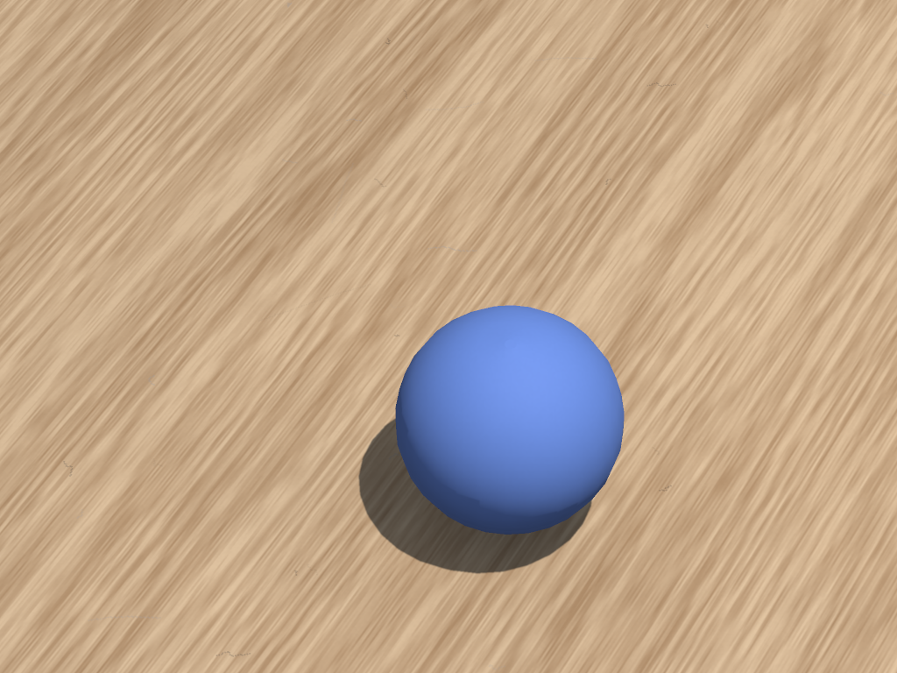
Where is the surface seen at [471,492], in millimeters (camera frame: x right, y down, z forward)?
(5, 31, 599)

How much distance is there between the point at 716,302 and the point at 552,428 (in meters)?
0.09

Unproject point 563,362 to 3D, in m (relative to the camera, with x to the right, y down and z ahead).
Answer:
(0.023, 0.005, 0.599)

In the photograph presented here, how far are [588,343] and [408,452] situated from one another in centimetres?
4.3

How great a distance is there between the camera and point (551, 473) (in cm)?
59.7

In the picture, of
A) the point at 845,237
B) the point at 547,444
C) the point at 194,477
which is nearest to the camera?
the point at 547,444

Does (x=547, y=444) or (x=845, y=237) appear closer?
(x=547, y=444)

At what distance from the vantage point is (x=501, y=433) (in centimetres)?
59.3

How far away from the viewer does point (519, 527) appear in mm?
607

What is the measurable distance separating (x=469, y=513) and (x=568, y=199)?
4.39 inches

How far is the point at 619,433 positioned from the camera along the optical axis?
0.61m

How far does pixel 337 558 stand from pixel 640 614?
6.4 centimetres

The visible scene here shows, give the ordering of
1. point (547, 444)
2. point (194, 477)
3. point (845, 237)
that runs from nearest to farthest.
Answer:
1. point (547, 444)
2. point (194, 477)
3. point (845, 237)

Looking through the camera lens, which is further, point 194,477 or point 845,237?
point 845,237

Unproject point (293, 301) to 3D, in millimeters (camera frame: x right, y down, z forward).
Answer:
(-35, -8, 670)

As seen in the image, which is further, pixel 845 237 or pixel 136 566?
pixel 845 237

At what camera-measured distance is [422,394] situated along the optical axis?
23.70 inches

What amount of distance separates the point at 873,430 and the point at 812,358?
0.02 meters

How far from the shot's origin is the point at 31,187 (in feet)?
2.28

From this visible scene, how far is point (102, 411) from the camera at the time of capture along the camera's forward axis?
2.130 feet

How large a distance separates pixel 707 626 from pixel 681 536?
0.02 meters

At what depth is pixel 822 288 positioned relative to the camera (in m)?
0.67

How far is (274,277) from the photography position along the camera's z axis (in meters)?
0.68
